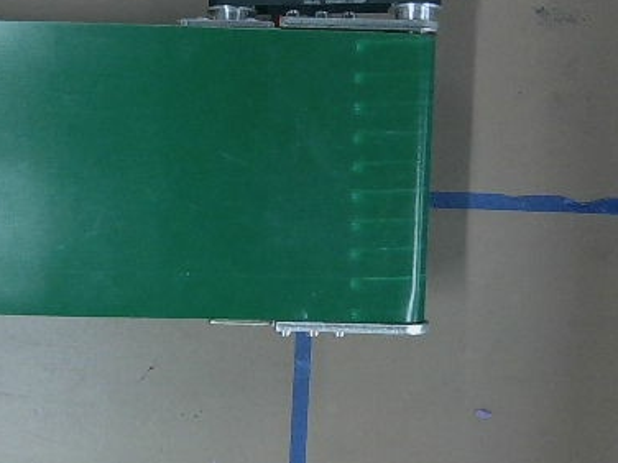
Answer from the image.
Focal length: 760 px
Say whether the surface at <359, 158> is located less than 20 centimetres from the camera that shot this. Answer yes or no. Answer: No.
